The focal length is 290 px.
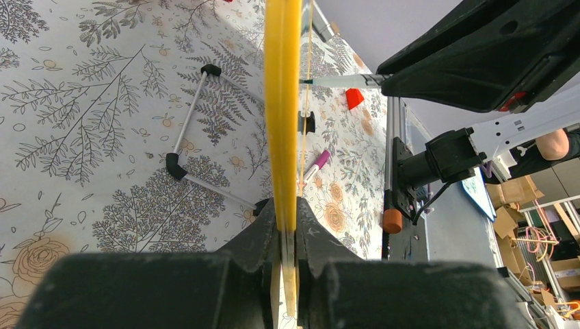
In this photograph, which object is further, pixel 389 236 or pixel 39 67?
pixel 389 236

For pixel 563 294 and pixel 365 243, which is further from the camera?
pixel 563 294

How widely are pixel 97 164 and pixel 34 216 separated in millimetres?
53

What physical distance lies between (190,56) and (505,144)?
489 mm

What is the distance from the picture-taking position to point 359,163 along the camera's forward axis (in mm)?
513

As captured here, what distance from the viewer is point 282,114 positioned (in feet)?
0.219

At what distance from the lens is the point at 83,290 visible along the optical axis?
31 mm

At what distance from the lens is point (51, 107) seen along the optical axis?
0.219 metres

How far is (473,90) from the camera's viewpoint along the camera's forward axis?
0.201m

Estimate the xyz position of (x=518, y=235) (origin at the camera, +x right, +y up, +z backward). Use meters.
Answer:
(2.749, -0.818, -3.513)

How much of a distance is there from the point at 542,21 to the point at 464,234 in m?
0.709

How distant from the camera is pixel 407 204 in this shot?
1.826 feet

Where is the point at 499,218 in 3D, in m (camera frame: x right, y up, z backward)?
(2.177, -0.528, -3.040)

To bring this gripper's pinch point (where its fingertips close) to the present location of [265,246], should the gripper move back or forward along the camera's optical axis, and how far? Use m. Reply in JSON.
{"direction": "back", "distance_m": 0.065}

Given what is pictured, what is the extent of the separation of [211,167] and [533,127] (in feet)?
1.583

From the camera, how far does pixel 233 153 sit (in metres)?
0.325

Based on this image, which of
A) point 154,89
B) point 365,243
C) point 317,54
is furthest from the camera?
point 317,54

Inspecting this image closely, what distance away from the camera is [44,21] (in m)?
0.241

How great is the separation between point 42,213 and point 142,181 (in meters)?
0.069

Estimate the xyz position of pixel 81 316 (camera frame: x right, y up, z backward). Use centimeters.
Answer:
(-2.2, -1.5, -3.0)

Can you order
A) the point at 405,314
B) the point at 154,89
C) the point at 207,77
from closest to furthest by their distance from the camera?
the point at 405,314
the point at 154,89
the point at 207,77

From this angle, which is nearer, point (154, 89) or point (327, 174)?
point (154, 89)

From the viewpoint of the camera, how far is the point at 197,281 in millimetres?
32

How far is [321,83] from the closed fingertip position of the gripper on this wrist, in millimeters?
104

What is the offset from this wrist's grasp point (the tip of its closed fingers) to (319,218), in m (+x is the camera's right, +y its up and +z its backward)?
(0.038, -0.048, -0.232)

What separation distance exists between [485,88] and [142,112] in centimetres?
27.8

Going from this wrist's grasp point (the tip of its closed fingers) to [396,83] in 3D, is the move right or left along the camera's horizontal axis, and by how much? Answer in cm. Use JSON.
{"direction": "right", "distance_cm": 7.6}
